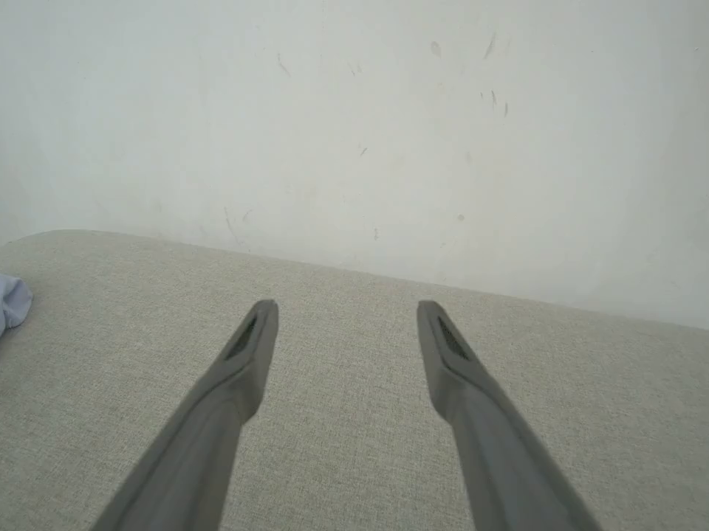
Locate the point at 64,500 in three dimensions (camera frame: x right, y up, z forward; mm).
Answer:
(-169, -137, 201)

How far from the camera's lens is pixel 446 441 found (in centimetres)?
24.8

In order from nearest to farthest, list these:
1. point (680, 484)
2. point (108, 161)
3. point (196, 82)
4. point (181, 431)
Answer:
point (181, 431)
point (680, 484)
point (196, 82)
point (108, 161)

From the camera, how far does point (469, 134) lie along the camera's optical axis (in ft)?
1.55

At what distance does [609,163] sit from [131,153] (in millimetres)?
730

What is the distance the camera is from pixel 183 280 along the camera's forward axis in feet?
1.33

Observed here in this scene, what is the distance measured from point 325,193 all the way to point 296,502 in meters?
0.44

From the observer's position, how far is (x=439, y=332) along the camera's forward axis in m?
0.09

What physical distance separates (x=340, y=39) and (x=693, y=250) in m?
0.55

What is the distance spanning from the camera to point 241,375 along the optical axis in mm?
76

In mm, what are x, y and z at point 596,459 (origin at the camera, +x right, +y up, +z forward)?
(164, -133, 243)

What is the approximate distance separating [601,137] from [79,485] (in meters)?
0.59

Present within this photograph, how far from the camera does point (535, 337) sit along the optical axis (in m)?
0.36

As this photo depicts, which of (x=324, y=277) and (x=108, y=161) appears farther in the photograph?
(x=108, y=161)

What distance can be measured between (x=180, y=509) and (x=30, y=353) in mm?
347

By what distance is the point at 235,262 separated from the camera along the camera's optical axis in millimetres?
459

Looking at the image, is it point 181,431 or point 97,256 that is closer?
point 181,431

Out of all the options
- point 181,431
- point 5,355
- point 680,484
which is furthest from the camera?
point 5,355

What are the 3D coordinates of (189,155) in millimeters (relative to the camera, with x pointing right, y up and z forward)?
(-273, 182, 591)

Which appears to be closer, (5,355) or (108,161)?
(5,355)

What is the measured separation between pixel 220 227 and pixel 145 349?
387 millimetres

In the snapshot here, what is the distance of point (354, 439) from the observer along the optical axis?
244mm

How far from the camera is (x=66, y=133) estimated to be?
0.62 meters
